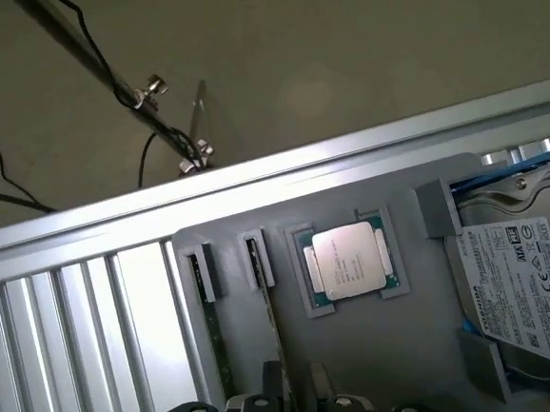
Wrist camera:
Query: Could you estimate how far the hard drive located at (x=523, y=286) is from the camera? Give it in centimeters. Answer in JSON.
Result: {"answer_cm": 16}
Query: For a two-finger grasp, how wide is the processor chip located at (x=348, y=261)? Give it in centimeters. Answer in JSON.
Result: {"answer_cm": 4}
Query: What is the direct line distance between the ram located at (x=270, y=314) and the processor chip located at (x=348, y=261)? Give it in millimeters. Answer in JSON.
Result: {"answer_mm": 57}
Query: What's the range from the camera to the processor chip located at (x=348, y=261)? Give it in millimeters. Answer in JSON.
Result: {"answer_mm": 226}
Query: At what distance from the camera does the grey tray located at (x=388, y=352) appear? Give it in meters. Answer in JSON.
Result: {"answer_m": 0.23}
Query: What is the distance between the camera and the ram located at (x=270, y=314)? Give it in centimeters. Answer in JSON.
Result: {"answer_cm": 22}
